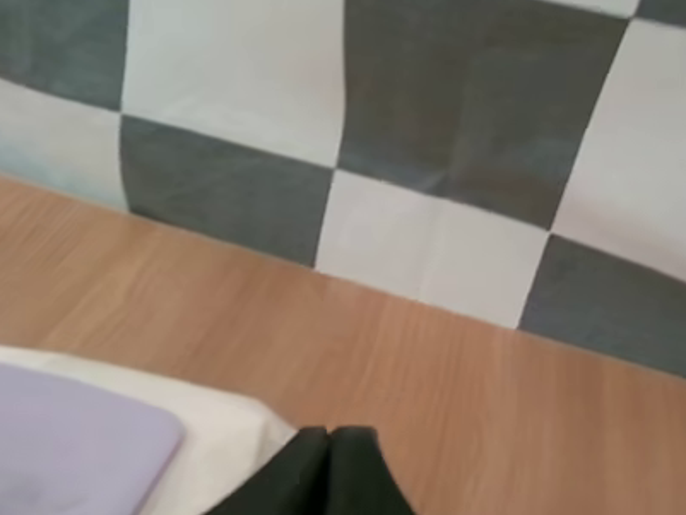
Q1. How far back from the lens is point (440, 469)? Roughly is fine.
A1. 15 in.

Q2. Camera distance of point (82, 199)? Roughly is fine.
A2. 21 in.

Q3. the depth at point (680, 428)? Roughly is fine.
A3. 17 in.

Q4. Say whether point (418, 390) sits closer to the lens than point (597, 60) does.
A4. No.

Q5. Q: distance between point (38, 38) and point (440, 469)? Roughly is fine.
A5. 15 in.

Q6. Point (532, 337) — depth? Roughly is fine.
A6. 19 in.

